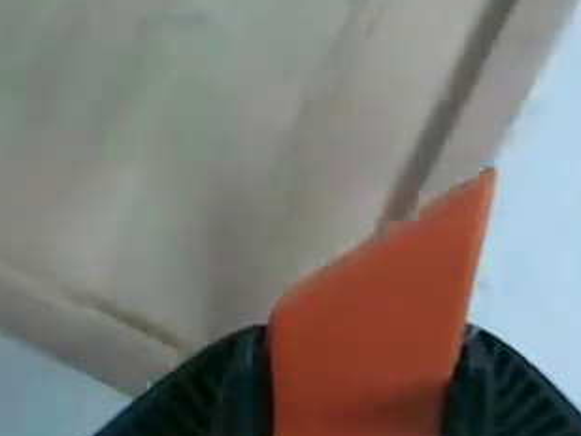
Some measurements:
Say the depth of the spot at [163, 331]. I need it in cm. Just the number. 18.0
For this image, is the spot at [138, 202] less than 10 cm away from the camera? no
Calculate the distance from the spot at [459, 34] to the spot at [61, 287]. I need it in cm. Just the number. 9.6
